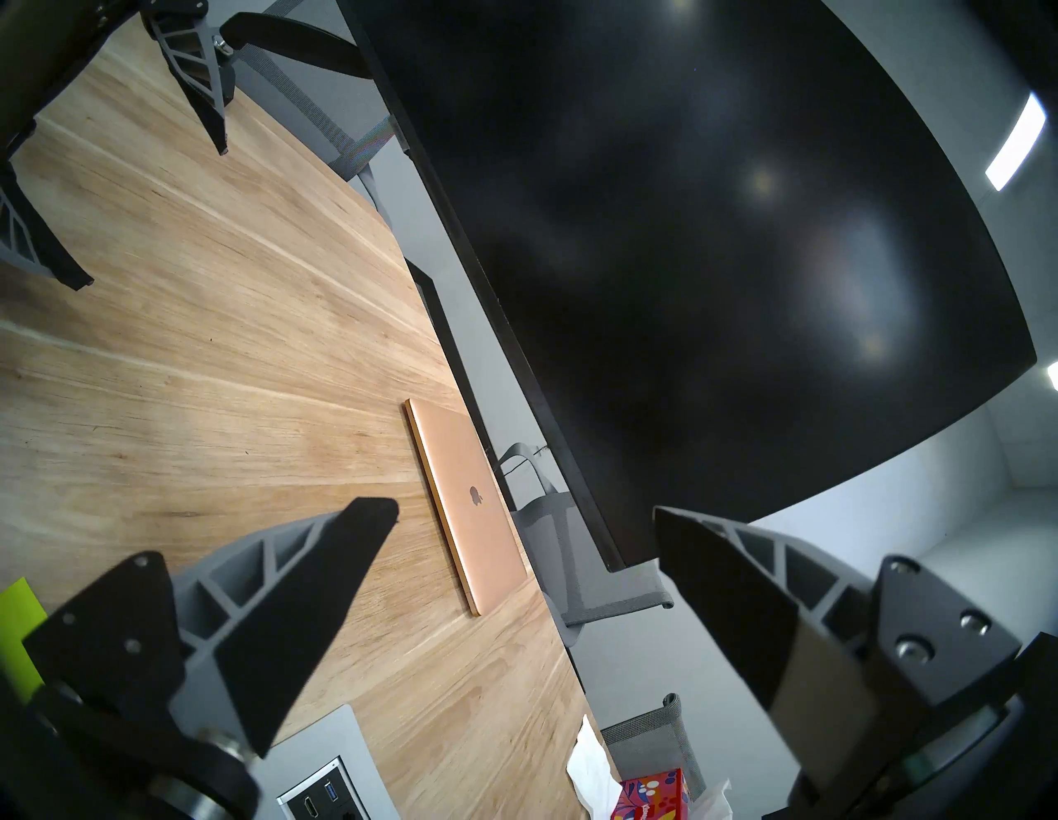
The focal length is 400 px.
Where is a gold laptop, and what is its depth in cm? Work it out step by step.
Pixel: (472, 511)
Edge pixels: (436, 405), (502, 602)
Apparent span = √((502 − 436)² + (602 − 405)²) = 208 px
Physical span ≈ 30.6 cm
Distance = focal length × physical span ÷ apparent span = 400 × 30.6 ÷ 208 = 58.8 cm
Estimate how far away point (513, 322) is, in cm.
30.2
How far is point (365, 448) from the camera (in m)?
0.44
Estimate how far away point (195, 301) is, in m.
0.30
